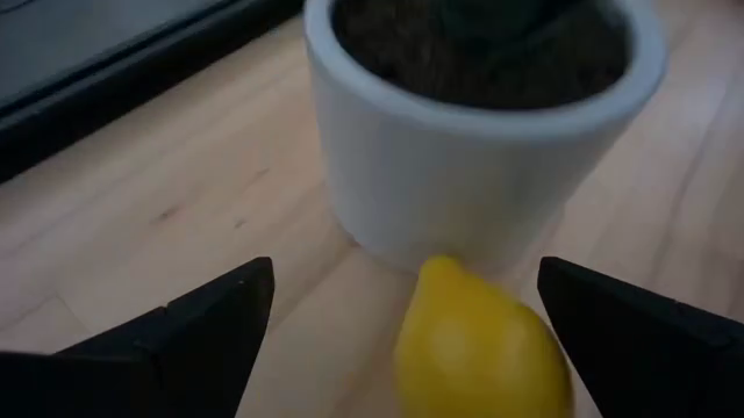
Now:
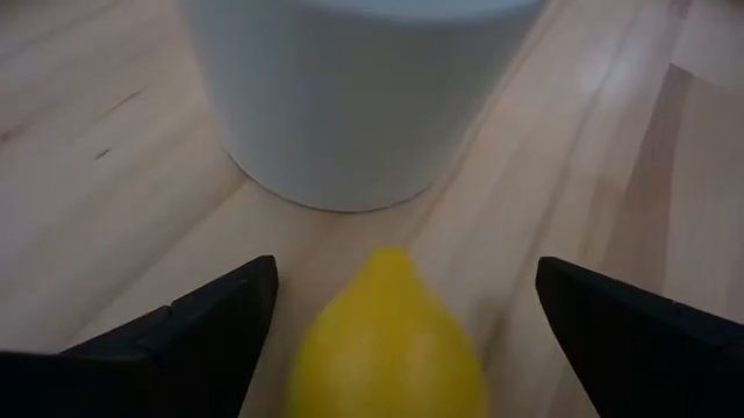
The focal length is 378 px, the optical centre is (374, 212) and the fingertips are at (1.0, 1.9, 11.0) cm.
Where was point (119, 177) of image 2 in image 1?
[250, 244]
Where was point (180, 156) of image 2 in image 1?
[300, 226]
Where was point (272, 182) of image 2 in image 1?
[375, 245]
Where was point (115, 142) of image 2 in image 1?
[248, 214]
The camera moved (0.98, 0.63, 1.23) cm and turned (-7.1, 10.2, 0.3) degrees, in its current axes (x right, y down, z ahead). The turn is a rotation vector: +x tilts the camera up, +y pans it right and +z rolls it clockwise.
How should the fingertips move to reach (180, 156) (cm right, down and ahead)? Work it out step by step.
Same point in image 1: (300, 226)
Lens distortion: small
With the camera's turn undone = (300, 226) rotated by (7.1, -10.2, -0.3) degrees = (226, 179)
Shift in x = 226 - 180 = 46 px
Pixels from centre = 226 - 374 = -148 px
Depth = (focal length * move right - pixels from centre * move ahead) / shift = (378 * 0.98 - (-148) * 1.23) / 46 = (370.44 - (-182.04)) / 46 = 552.48 / 46 = 12.0 cm
Right of the camera = (x - centre x) * depth / focal length = (180 - 374) * 12.0 / 378 = -6.2 cm
Down from the camera = (y - centre y) * depth / focal length = (156 - 212) * 12.0 / 378 = -1.8 cm
Offset = (right, down, depth) - fingertips = (-6.2, -1.8, 12.0) - (1.0, 1.9, 11.0) = (-7.2, -3.7, 1.0) cm
Between the fingers? no
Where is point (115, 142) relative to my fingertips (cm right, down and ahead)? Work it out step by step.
Same point in image 1: (248, 214)
Lens distortion: small
With the camera's turn undone = (248, 214) rotated by (7.1, -10.2, -0.3) degrees = (166, 166)
Shift in x = 166 - 115 = 51 px
Pixels from centre = 166 - 374 = -208 px
Depth = (focal length * move right - pixels from centre * move ahead) / shift = (378 * 0.98 - (-208) * 1.23) / 51 = (370.44 - (-255.84)) / 51 = 626.28 / 51 = 12.3 cm
Right of the camera = (x - centre x) * depth / focal length = (115 - 374) * 12.3 / 378 = -8.4 cm
Down from the camera = (y - centre y) * depth / focal length = (142 - 212) * 12.3 / 378 = -2.3 cm
Offset = (right, down, depth) - fingertips = (-8.4, -2.3, 12.3) - (1.0, 1.9, 11.0) = (-9.4, -4.2, 1.3) cm
Between the fingers? no
